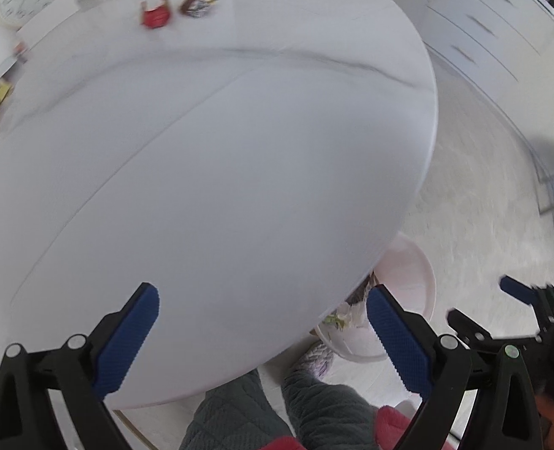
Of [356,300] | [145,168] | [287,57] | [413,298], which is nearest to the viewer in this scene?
[145,168]

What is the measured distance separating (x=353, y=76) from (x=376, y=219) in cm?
18.5

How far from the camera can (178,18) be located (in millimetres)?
315

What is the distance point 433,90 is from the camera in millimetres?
280

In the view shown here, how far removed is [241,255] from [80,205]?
19.4 centimetres

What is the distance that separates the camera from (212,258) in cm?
21.8

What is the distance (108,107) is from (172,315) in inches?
10.75

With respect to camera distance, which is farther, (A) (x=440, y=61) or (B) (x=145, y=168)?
(A) (x=440, y=61)

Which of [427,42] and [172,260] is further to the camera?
[427,42]

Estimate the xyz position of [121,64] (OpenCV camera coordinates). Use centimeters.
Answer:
(-23.1, -24.2, 28.5)

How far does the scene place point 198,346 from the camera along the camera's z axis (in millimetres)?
199

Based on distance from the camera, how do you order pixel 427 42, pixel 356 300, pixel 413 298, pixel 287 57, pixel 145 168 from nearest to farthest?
pixel 145 168 → pixel 287 57 → pixel 413 298 → pixel 356 300 → pixel 427 42

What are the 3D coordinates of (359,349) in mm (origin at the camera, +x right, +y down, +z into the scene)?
(165, 246, 454)

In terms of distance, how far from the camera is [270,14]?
0.313m

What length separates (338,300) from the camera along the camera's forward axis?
0.213 m

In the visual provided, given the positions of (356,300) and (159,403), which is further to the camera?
(356,300)

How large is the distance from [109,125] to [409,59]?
16.90 inches

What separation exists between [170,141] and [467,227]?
4.303 ft

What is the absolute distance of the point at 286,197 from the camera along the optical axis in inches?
9.20

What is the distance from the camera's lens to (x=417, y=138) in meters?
0.257

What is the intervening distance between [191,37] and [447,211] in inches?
48.05

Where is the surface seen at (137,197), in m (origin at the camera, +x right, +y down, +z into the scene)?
(-0.138, -0.027, 0.231)

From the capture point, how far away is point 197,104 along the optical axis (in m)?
0.260
